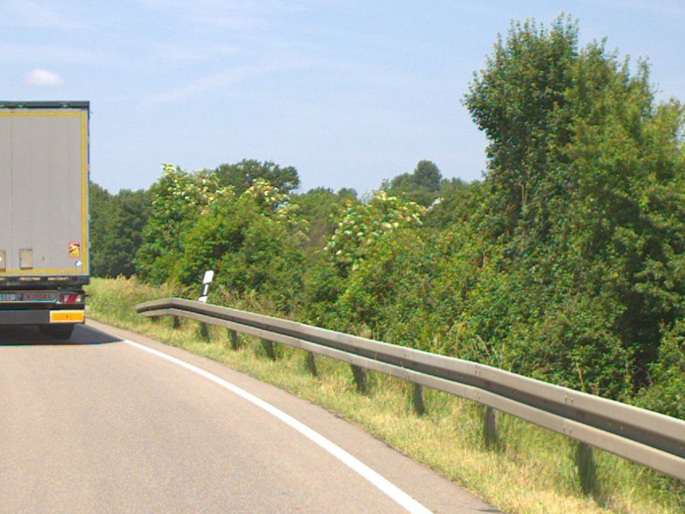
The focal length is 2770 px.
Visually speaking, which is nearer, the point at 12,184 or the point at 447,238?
the point at 12,184

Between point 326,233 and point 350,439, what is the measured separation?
1868 inches

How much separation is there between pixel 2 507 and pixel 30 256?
1070 inches

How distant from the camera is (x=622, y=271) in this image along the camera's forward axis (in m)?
37.9

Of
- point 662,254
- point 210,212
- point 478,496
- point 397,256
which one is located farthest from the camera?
point 210,212

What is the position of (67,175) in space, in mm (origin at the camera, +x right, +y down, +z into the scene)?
(-4376, -1290, 43975)

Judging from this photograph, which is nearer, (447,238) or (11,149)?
(11,149)

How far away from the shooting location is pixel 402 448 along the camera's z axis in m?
22.2

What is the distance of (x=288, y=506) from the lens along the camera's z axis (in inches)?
675

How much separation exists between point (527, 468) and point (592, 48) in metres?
23.2

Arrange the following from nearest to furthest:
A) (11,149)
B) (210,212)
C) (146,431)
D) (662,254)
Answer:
1. (146,431)
2. (662,254)
3. (11,149)
4. (210,212)

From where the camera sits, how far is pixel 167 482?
18919mm

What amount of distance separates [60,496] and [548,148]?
2574 cm

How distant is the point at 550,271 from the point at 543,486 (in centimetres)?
2246

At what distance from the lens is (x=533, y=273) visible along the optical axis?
134 ft

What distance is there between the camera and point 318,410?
88.3 feet

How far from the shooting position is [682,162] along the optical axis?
3707cm

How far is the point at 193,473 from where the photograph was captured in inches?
775

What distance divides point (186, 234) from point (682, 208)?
3987cm

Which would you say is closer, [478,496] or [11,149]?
[478,496]

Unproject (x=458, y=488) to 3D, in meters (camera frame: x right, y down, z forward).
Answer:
(0.77, 1.53, 18.42)

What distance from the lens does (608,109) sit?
1554 inches

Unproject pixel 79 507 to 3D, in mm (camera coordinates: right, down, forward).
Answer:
(-1627, 1538, 17060)
